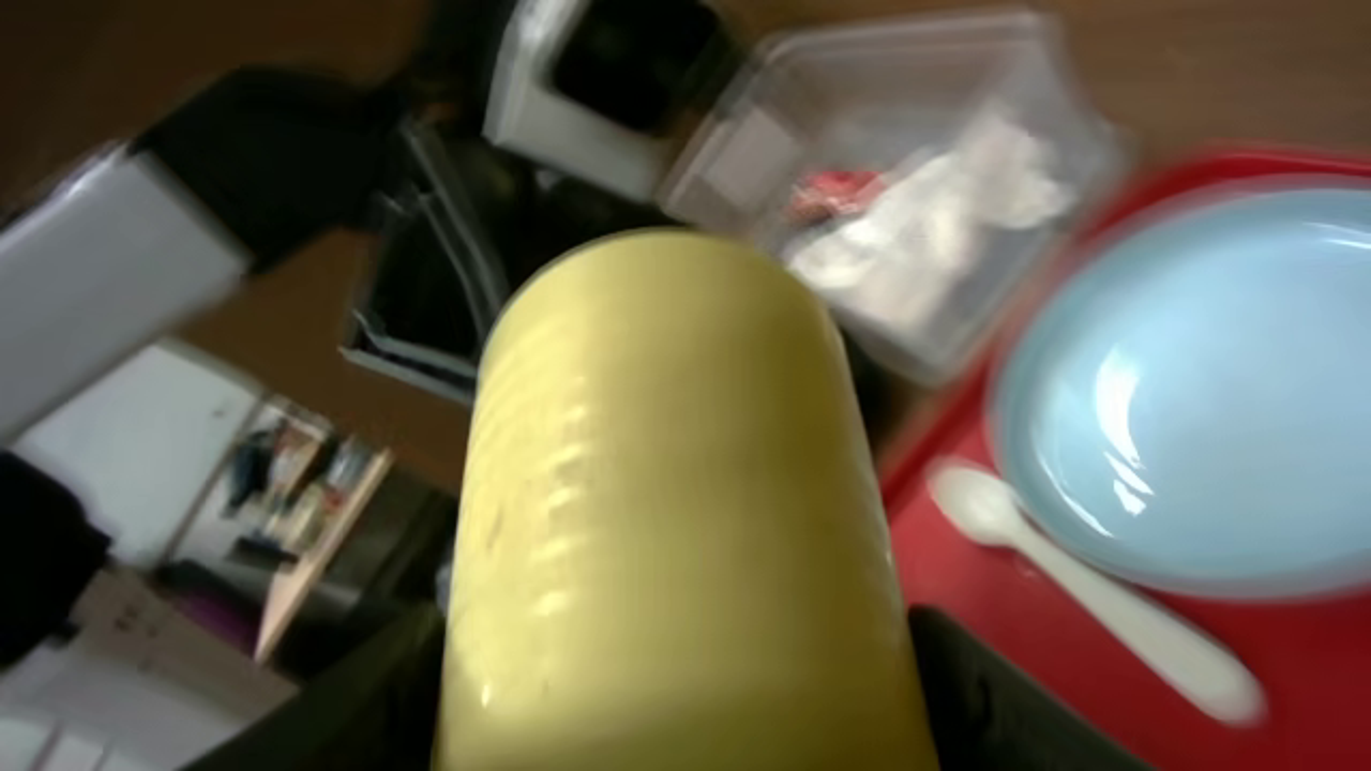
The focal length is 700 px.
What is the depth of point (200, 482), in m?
2.482
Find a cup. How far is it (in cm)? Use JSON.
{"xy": [667, 493], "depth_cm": 8.2}
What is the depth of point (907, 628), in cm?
8.8
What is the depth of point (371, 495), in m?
2.200
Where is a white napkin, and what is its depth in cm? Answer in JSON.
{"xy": [943, 180], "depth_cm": 44.0}
